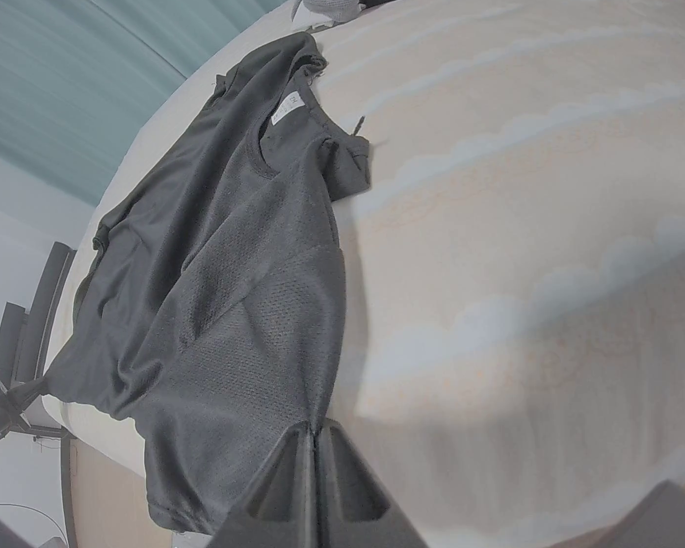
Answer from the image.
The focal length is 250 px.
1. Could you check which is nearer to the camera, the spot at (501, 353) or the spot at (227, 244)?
the spot at (501, 353)
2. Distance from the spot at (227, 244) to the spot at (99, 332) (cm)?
approx. 24.9 cm
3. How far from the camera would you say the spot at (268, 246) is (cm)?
approx. 12.4 cm
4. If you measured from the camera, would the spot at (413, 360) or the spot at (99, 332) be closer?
the spot at (413, 360)
